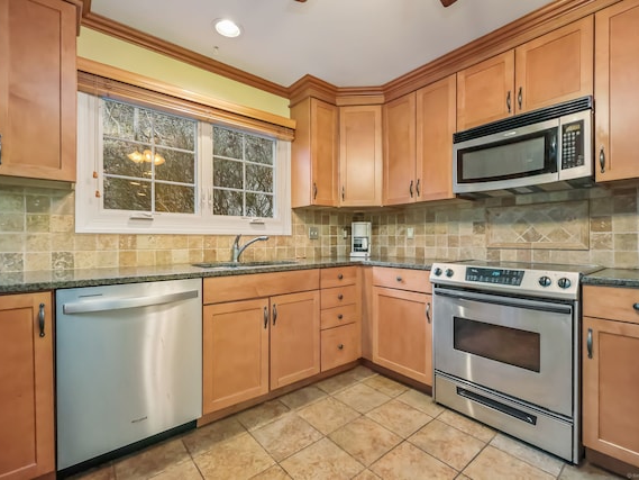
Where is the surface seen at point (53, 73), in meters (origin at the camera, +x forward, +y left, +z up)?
(1.54, 1.30, 0.81)

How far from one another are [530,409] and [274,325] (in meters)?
1.54

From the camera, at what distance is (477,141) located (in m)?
2.10

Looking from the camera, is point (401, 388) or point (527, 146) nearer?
point (527, 146)

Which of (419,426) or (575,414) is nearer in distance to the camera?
(575,414)

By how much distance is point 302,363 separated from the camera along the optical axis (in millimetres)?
2255

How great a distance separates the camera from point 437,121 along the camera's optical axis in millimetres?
2394

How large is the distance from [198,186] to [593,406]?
272cm

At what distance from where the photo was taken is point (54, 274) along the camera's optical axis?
160cm

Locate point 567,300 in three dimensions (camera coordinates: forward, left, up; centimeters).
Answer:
(150, -123, -30)

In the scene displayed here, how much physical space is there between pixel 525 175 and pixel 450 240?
0.88 meters

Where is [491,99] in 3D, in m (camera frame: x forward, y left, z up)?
(2.08, -1.18, 0.96)

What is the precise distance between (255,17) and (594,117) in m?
2.04

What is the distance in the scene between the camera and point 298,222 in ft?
9.69

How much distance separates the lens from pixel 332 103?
280 centimetres

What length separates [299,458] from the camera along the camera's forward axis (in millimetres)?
1571

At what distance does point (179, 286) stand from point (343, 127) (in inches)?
77.1

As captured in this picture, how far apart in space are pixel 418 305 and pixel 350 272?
1.97ft

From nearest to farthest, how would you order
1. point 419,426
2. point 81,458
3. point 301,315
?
point 81,458
point 419,426
point 301,315

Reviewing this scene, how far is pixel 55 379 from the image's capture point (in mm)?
1393

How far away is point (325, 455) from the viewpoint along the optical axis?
5.20 ft

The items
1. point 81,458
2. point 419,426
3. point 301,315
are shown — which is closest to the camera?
point 81,458

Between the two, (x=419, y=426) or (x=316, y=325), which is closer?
(x=419, y=426)
